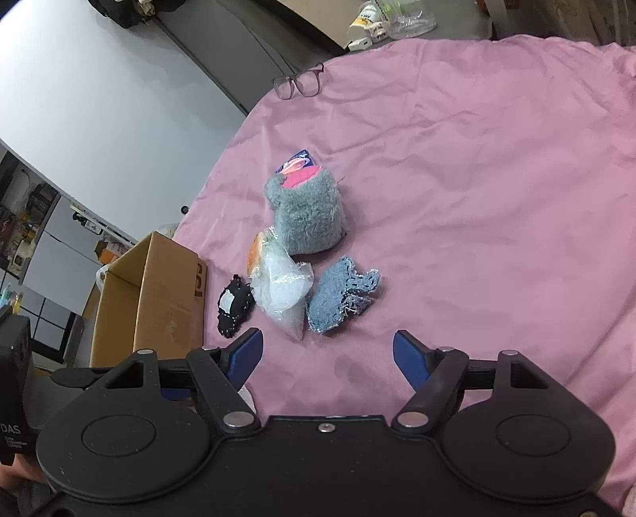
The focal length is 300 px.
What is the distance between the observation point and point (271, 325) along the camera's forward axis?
0.275m

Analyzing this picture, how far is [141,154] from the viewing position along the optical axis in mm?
1124

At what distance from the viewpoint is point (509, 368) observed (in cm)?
7.4

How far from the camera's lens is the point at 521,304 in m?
0.158

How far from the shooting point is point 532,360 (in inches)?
5.46

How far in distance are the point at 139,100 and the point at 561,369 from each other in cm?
159.5

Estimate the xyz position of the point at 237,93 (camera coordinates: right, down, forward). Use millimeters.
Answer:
(-486, -916, 1376)

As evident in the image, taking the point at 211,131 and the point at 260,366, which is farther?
the point at 211,131

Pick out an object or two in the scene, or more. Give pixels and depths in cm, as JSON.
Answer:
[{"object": "bubble-wrap bag", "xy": [280, 290], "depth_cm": 23.4}, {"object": "grey pouch", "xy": [312, 216], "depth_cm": 23.6}]

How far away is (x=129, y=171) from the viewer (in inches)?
43.20

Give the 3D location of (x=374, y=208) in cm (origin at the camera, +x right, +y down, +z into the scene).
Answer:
(4.4, -5.0, 27.0)

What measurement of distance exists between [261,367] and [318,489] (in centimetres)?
23.6

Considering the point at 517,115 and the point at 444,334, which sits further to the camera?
the point at 517,115

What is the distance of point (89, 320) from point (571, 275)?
2839 mm

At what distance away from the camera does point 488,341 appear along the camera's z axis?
0.160 metres

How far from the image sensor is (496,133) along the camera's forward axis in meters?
0.228

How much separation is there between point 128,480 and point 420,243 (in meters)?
0.226

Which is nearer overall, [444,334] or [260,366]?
[444,334]
